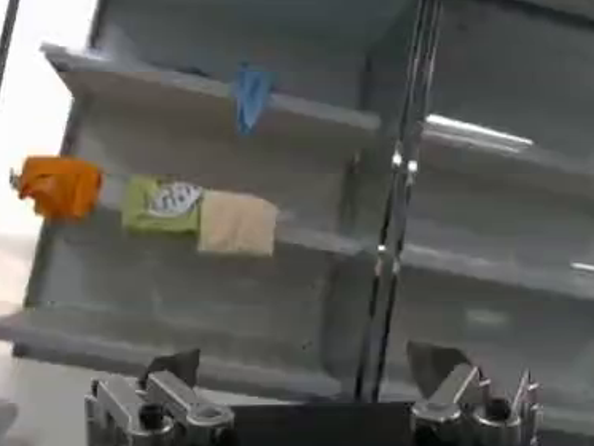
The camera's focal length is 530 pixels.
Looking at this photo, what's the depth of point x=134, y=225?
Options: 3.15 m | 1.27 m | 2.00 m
1.27 m
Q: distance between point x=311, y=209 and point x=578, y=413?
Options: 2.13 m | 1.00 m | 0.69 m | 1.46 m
1.00 m
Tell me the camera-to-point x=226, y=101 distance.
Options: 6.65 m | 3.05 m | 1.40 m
1.40 m
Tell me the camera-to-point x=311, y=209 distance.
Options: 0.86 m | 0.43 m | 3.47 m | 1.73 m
1.73 m
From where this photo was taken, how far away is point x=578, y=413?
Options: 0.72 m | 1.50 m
1.50 m
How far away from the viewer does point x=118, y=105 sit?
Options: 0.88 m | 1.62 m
1.62 m
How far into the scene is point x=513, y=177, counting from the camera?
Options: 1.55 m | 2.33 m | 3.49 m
1.55 m
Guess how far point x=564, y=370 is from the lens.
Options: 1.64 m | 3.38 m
1.64 m
